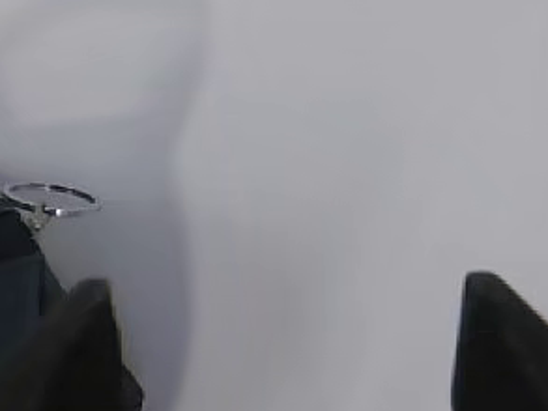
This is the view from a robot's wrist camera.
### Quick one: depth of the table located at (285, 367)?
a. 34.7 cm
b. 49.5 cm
a. 34.7 cm

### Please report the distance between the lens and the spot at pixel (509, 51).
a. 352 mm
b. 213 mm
a. 352 mm

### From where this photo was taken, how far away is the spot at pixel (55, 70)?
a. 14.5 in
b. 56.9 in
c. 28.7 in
a. 14.5 in

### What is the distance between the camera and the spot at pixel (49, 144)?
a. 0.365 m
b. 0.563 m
a. 0.365 m

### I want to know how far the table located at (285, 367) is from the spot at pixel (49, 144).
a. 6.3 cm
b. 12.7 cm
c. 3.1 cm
b. 12.7 cm

